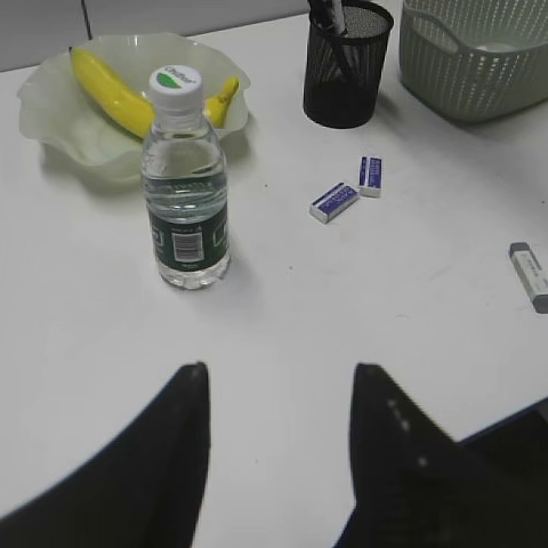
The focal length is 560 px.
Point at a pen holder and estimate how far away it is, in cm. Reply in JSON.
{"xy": [344, 67], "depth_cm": 53.8}
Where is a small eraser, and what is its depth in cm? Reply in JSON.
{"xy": [530, 271], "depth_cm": 45.6}
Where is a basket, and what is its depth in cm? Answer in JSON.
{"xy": [481, 59], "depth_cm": 53.0}
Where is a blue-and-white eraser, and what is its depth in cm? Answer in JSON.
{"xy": [370, 179], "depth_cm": 52.2}
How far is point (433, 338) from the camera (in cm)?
41.7
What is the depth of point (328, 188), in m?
0.526
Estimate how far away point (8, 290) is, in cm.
43.5
